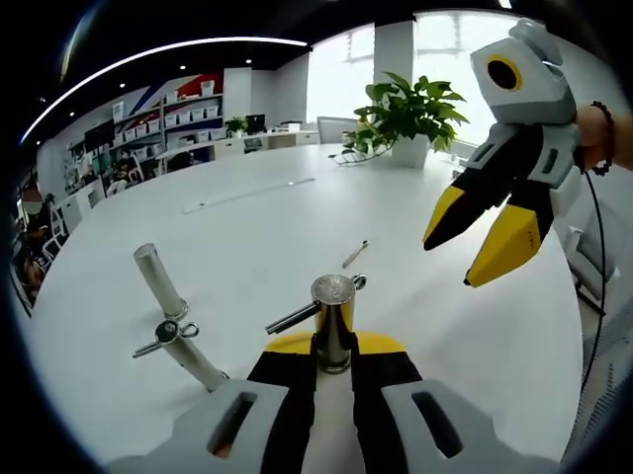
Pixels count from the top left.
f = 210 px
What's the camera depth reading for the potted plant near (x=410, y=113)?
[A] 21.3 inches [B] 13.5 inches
A
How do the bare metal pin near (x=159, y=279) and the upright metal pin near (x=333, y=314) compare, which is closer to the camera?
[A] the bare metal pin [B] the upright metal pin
B
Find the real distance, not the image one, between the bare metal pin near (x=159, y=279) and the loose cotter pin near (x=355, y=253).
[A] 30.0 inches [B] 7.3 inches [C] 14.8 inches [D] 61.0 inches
B
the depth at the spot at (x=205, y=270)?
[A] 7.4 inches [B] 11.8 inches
A
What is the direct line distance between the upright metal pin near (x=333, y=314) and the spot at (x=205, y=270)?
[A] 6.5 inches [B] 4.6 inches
A
